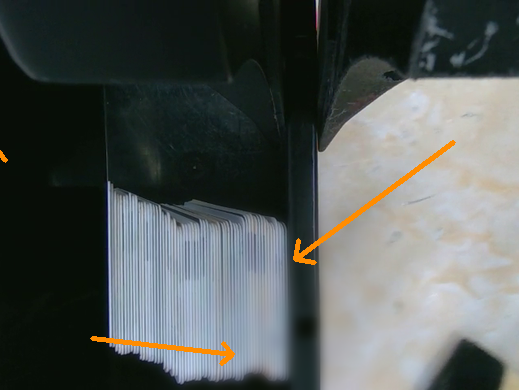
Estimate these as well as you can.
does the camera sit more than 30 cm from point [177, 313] no
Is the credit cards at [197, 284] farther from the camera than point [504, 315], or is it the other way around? Looks like point [504, 315].
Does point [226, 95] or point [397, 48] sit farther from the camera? Point [226, 95], I'd say.
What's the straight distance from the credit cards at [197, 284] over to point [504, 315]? I get 17.5 cm.
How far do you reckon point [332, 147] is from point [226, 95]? approx 11.6 cm
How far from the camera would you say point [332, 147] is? It's 19.3 cm away.
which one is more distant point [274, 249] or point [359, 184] Point [359, 184] is further away.
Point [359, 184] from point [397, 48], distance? ~16.0 cm
